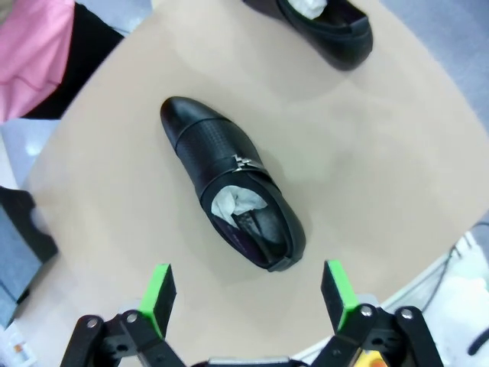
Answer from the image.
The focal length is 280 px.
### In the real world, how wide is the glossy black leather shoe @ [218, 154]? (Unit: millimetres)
79 millimetres

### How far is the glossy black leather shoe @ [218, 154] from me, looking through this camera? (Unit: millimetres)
311 millimetres

